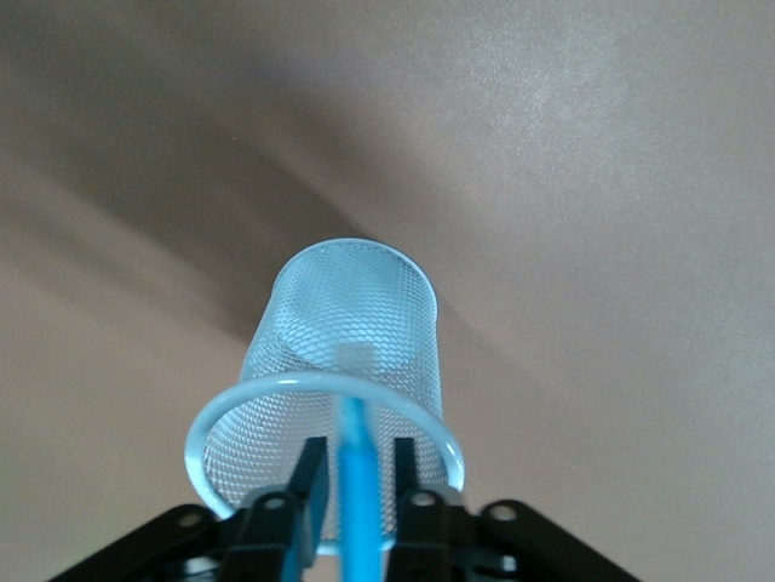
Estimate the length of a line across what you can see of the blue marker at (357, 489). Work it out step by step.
True size ≈ 1.2 cm
Edges: (337, 490), (379, 489)
Size in the image = √((379 − 337)² + (490 − 489)²) = 42 px
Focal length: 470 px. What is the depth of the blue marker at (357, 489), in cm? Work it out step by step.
Depth = focal length × true size ÷ size in the image = 470 × 1.2 ÷ 42 = 13.4 cm
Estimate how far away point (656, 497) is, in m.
0.303
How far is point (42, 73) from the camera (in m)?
0.172
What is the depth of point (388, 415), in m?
0.181
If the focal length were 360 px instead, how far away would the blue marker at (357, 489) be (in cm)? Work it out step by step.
Depth = focal length × true size ÷ size in the image = 360 × 1.2 ÷ 42 = 10.3 cm
